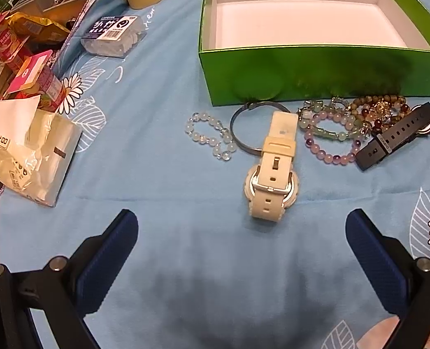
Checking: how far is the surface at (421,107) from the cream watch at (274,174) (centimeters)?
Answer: 17.5
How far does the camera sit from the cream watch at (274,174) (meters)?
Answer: 0.154
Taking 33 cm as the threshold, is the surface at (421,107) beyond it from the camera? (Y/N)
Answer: N.
